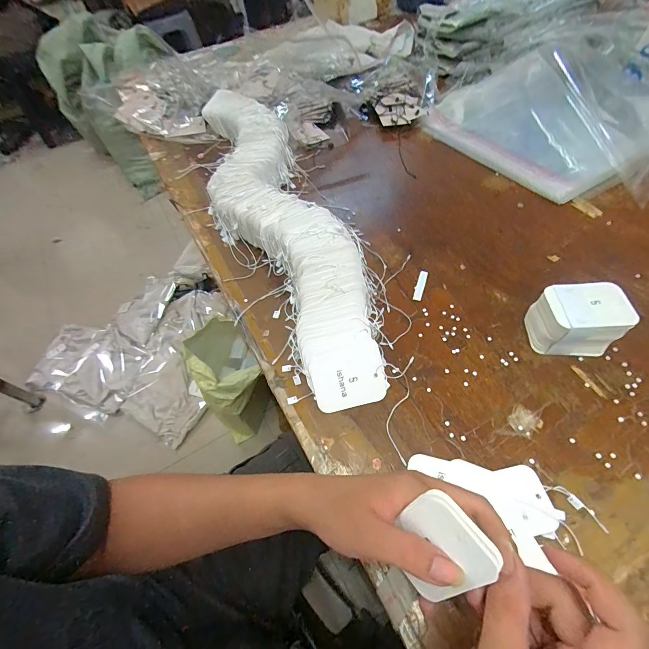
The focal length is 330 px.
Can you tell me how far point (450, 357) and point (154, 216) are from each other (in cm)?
177.1

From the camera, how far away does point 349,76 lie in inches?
25.53

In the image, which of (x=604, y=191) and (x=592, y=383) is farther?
(x=604, y=191)

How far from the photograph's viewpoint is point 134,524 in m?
0.29

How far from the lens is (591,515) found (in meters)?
0.27

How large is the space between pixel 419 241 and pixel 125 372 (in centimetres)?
110.6

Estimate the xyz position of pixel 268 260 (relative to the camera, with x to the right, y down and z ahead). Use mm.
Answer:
(-75, -85, 449)

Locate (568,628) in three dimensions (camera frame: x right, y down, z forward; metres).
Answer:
(0.121, 0.151, 0.166)

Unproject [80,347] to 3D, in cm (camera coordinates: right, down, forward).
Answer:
(-90.0, 8.6, 123.1)

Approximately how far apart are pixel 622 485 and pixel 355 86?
721mm

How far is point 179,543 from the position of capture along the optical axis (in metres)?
0.29

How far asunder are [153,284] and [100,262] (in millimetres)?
768

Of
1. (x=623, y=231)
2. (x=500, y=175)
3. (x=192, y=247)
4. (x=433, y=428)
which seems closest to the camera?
(x=433, y=428)

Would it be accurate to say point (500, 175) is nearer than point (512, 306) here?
No

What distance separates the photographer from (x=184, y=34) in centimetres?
193.4

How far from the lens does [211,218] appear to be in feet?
1.64

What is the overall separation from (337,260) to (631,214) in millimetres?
397

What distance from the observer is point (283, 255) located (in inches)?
16.52

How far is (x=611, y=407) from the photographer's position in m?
0.31

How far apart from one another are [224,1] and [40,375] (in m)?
2.33

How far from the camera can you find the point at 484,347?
358 millimetres

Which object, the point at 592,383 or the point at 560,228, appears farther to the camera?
the point at 560,228

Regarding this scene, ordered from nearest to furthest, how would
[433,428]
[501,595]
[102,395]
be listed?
[501,595], [433,428], [102,395]
